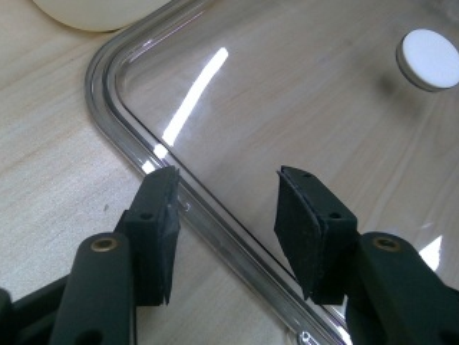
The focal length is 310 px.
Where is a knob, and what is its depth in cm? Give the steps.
Pixel: (431, 59)
Opposite edges: (404, 36), (453, 86)
Size in the image = sqrt((453 - 404)^2 + (86 - 36)^2) = 70 px
True size: about 3.8 cm
Depth = focal length * true size / size in the image = 310 * 3.8 / 70 = 16.8 cm
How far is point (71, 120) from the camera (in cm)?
11.5
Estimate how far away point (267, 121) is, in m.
0.143
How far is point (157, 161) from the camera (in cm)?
11.9
